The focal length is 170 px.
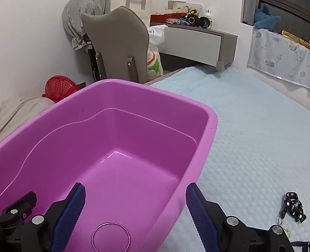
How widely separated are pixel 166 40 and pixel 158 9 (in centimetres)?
60.5

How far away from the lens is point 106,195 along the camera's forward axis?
12.85 inches

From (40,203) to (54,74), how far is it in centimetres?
114.0

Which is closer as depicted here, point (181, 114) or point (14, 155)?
point (14, 155)

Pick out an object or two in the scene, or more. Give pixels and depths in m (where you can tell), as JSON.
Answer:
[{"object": "thin metal bangle", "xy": [111, 240]}, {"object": "blue quilted bed cover", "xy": [272, 151], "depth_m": 0.471}, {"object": "purple plastic tub", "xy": [213, 121], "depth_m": 0.247}]

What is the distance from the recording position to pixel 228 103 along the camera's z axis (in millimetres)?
688

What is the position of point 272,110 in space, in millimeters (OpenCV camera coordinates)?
(595, -97, 699)

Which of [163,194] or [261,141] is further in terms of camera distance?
[261,141]

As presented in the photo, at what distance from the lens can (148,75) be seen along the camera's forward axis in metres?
0.909

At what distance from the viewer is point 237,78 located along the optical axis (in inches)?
37.94

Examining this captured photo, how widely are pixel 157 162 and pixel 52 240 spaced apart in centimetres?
34.0

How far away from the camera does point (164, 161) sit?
0.374m

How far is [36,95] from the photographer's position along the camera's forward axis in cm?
102.3

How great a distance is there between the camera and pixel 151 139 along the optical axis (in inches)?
14.32

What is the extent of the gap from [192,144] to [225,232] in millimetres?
247

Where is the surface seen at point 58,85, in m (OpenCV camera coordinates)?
(-0.615, -0.280, 0.944)

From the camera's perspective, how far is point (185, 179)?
0.522 ft
